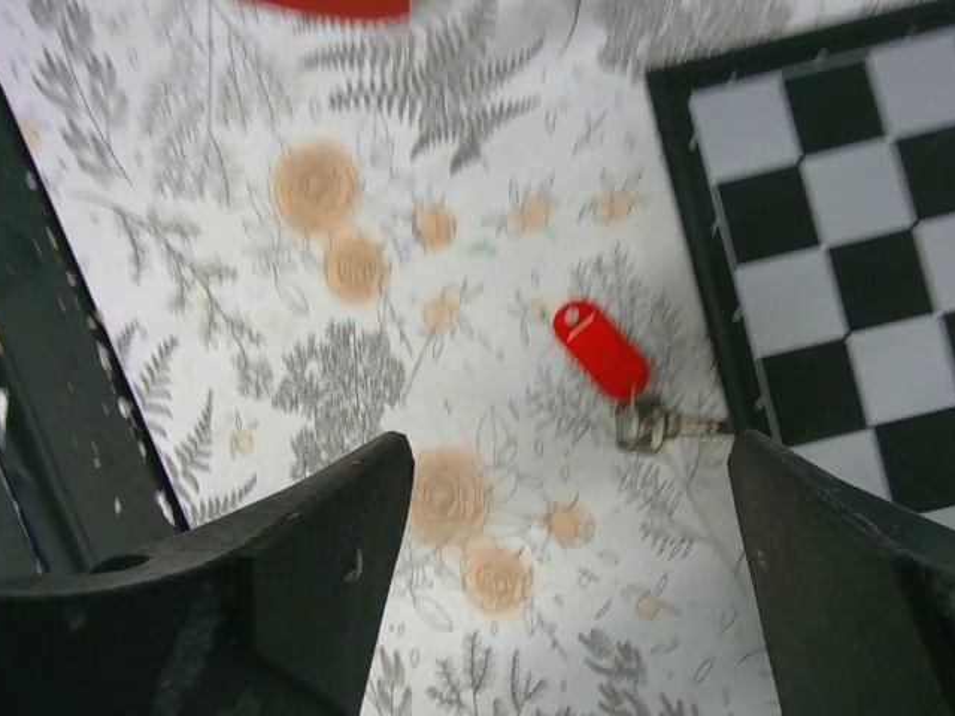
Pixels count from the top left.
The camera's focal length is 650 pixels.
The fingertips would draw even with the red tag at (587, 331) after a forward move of 10 cm.
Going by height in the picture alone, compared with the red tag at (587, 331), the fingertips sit lower.
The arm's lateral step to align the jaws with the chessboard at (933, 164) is 14 cm right.
